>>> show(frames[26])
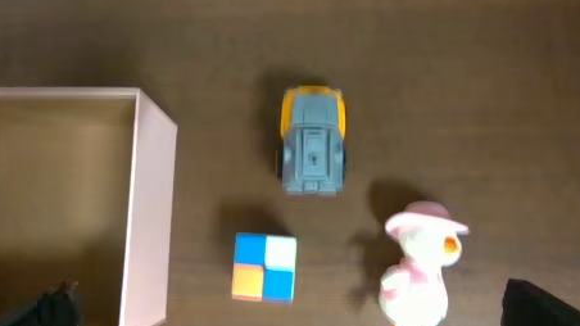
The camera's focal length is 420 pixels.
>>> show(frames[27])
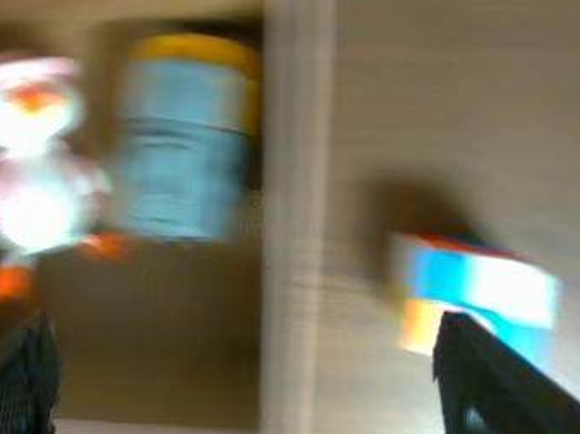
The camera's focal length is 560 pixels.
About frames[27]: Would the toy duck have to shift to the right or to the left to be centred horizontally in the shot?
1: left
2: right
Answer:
2
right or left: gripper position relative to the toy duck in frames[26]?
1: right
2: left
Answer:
2
